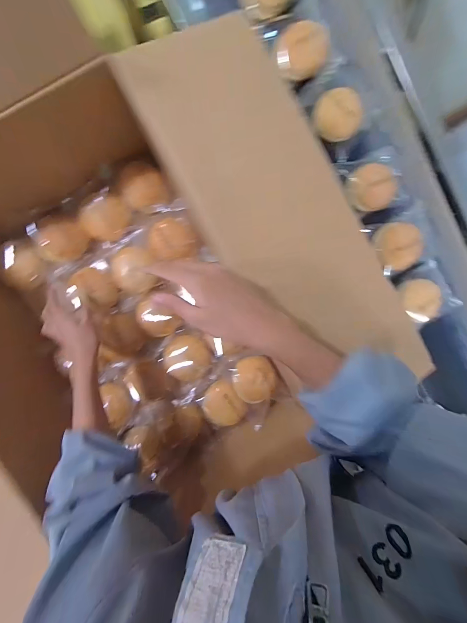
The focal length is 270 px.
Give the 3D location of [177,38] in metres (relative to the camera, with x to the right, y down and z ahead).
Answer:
(-0.073, -0.357, 0.359)

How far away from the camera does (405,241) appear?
1.882ft

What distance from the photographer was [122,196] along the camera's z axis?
554 mm

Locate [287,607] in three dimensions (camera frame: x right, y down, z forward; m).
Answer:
(0.022, 0.122, 0.113)

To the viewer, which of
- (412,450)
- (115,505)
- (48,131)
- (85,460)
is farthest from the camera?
(48,131)

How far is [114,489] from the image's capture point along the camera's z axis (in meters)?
0.347

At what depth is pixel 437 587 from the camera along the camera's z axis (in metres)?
0.171

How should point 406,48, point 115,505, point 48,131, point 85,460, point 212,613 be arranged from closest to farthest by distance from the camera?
point 212,613 → point 115,505 → point 85,460 → point 48,131 → point 406,48

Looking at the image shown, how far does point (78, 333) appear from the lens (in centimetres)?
44.4

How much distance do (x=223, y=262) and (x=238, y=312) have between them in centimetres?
14.1

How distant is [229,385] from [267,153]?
43.6 centimetres

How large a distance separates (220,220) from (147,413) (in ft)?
1.477

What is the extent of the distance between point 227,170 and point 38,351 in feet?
2.280

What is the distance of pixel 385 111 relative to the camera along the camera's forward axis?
1.973 feet

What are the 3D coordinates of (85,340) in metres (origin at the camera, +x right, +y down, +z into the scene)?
(-0.238, 0.046, 0.441)

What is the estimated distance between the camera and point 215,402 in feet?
1.948

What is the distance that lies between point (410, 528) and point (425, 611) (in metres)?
0.042

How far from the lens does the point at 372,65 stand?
1.940 ft

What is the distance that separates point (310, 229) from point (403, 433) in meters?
0.260

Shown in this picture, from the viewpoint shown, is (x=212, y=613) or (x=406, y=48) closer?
(x=212, y=613)

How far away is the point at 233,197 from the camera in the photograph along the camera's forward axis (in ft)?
1.218

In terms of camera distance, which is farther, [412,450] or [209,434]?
[209,434]

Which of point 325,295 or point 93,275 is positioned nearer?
point 325,295
